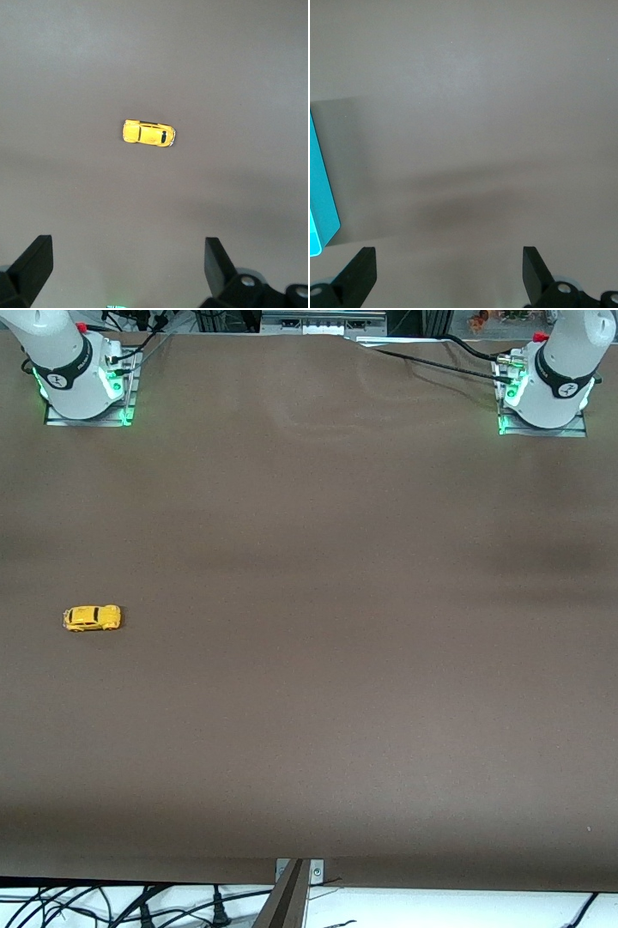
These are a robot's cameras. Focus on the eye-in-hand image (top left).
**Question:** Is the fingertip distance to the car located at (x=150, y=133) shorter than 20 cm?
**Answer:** no

